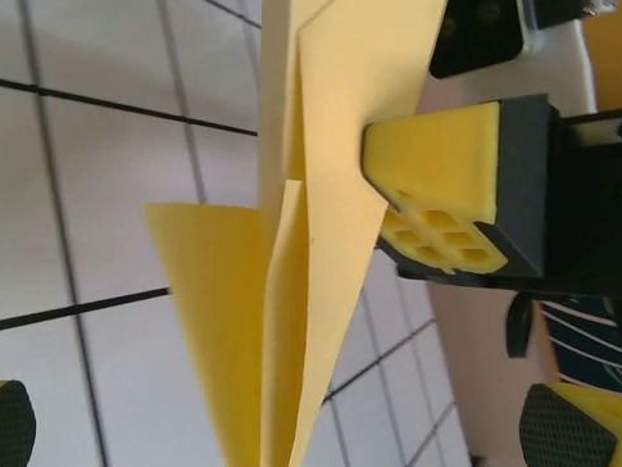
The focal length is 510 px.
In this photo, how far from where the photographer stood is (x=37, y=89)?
0.22 meters

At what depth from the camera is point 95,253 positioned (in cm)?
22.5

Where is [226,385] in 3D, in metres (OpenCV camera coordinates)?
(-0.021, 0.038, 0.126)

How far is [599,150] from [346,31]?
10.4cm

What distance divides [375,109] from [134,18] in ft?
0.67

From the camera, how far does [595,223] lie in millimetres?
174

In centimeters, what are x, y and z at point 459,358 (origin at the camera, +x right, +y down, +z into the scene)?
(19.7, 16.6, 69.7)

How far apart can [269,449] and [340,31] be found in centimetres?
10.9

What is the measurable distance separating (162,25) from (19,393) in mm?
273

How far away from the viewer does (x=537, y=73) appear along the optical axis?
0.668 feet

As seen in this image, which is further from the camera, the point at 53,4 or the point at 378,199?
the point at 53,4

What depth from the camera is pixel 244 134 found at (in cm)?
36.1

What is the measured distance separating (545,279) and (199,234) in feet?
0.39

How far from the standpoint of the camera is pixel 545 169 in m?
0.17

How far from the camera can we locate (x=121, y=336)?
0.23m

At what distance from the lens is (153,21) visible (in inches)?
11.77

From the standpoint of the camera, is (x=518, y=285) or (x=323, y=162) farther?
(x=518, y=285)

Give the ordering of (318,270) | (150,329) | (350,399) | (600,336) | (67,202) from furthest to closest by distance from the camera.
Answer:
(600,336) > (350,399) > (150,329) > (67,202) > (318,270)

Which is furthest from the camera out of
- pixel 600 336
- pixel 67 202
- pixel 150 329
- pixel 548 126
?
pixel 600 336

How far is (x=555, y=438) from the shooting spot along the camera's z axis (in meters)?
0.09

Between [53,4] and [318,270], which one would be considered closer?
[318,270]

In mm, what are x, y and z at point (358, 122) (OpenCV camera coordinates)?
(13, -31, 141)

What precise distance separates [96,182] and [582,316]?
0.60 meters
